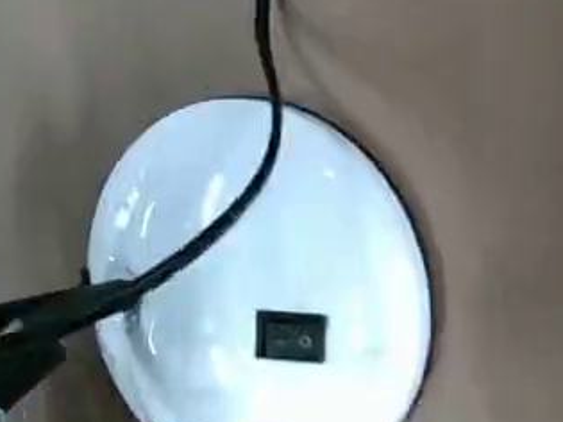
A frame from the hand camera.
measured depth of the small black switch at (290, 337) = 22.4 cm
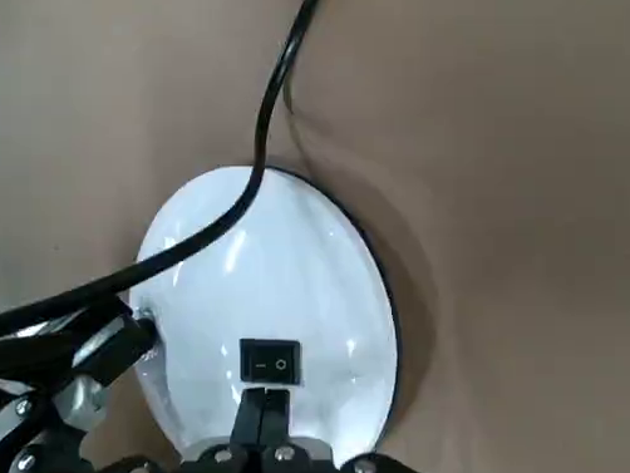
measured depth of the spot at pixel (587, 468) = 15.7 cm
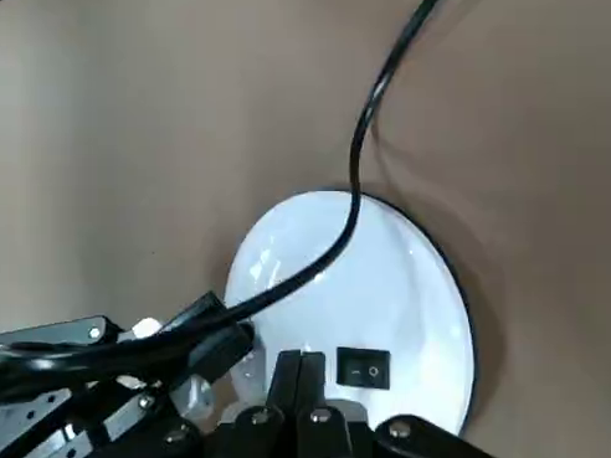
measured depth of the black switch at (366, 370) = 21.7 cm
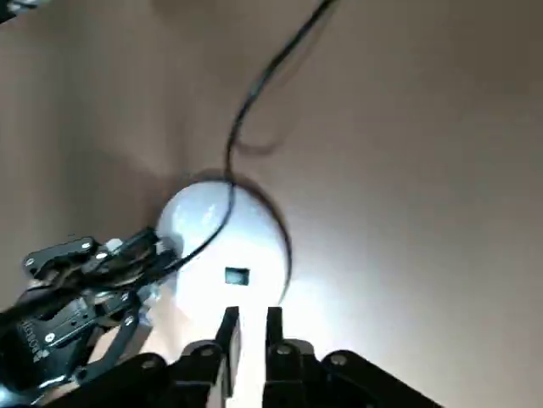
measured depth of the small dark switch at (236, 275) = 28.5 cm
